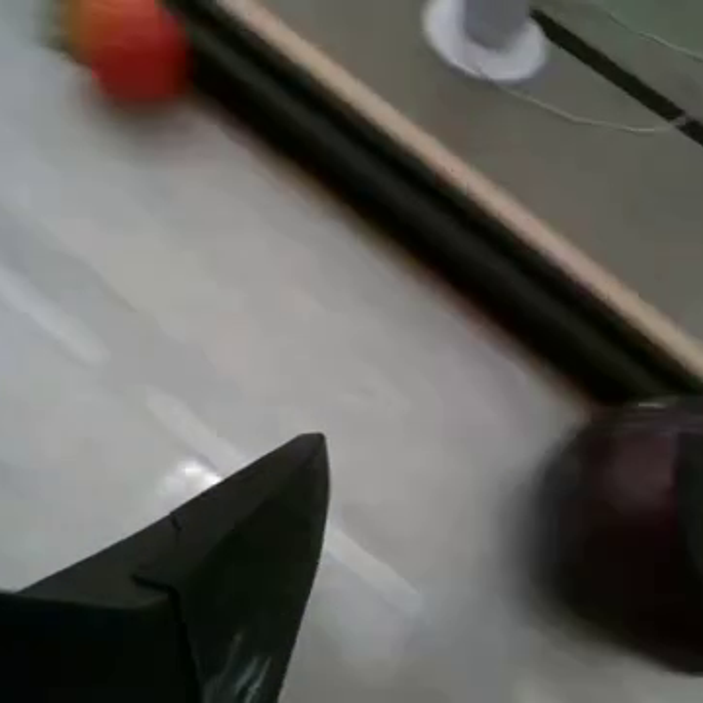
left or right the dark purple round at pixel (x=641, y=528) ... Right.
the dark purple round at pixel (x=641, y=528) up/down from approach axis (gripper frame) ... 0.03 metres down.
